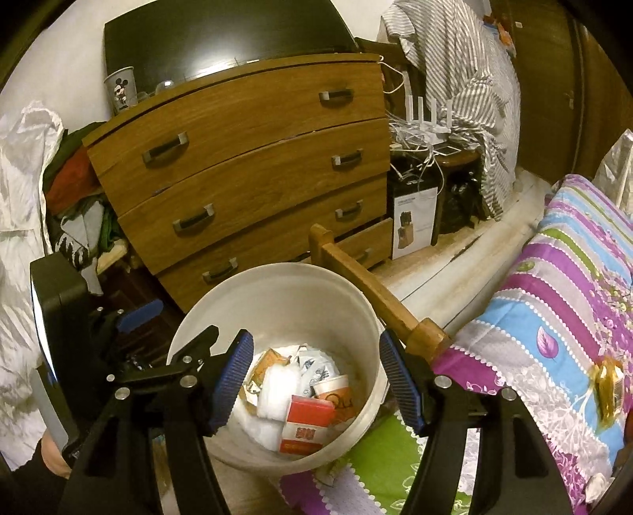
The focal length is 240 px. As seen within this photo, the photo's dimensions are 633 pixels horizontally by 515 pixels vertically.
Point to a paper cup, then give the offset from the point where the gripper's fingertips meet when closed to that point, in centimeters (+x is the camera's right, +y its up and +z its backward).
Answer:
[336, 390], offset (2.8, -13.4, -18.7)

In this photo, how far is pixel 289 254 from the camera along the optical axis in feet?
2.471

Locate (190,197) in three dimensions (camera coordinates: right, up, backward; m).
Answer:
(-0.287, 0.167, -0.486)

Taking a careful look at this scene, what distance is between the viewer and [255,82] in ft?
1.337

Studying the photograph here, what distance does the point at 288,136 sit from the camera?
1.732ft

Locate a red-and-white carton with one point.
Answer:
(306,426)

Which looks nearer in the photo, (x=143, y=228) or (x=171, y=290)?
(x=143, y=228)

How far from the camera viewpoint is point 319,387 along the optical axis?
1.053 feet

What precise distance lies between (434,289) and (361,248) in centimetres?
34.7

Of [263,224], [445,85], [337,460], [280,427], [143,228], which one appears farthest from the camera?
[445,85]

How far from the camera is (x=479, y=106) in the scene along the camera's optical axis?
2.468 ft

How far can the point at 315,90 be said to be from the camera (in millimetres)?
482

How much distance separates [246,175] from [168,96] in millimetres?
275

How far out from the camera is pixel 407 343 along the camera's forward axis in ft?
0.782

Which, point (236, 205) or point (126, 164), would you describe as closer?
point (126, 164)

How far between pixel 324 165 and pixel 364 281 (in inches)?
17.42

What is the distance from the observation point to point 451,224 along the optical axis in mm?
1047

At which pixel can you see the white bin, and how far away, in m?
[276, 285], 0.336 m

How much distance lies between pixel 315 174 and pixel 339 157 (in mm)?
87

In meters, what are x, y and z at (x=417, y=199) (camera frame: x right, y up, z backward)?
(0.395, 0.274, -0.860)
